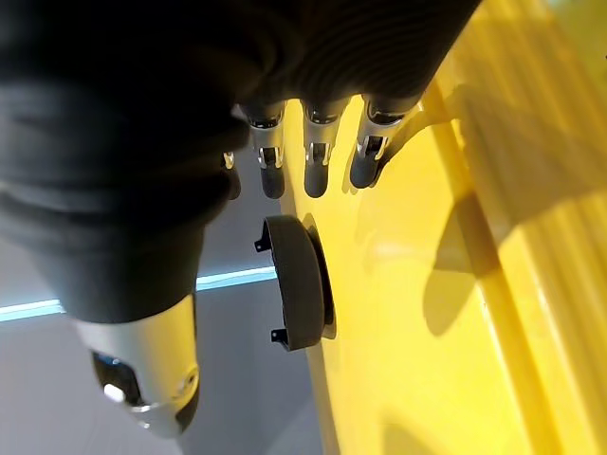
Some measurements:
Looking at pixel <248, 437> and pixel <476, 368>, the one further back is pixel <248, 437>.
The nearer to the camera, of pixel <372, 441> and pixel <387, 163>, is pixel <387, 163>.
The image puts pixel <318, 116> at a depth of 11.8 centimetres.
